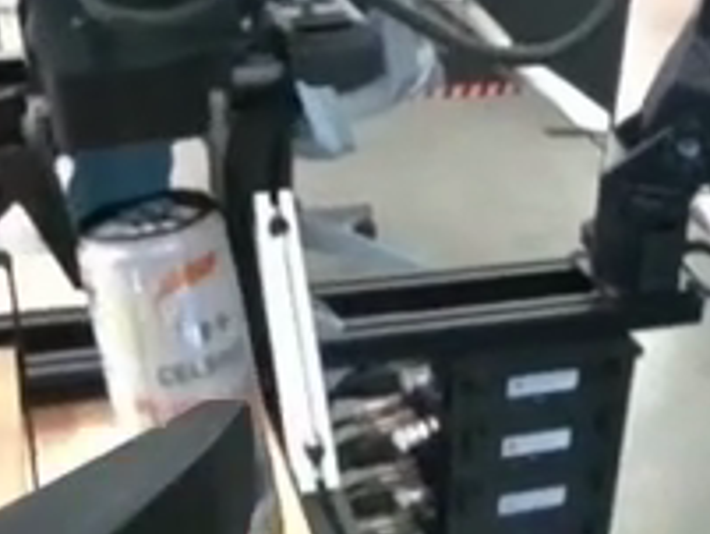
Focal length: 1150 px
(1) If you measured straight from point (54,380) to point (411,167) with a ruler, what would you get? (Unit: cm)
Solution: Straight line: 260.1 cm.
(2) Tell me the distance between the camera and point (538,114). (Unit: cm)
Solution: Looks like 367.4 cm.
(3) What depth does the camera see point (178,51) at? (Unit: cm)
Solution: Estimated at 38.1 cm.
(4) Which sits further from the lens, point (411,167) or point (528,267)?
Solution: That's point (411,167).
(5) Depth to point (369,72), please. (Unit: cm)
Solution: Approximately 42.4 cm.
(6) From the camera's point of view, is point (44,132) more than 30 cm away? Reply YES or NO.
Solution: YES
(7) how far point (178,51) from point (528,267)
(Unit: cm)
Solution: Looks like 40.7 cm.
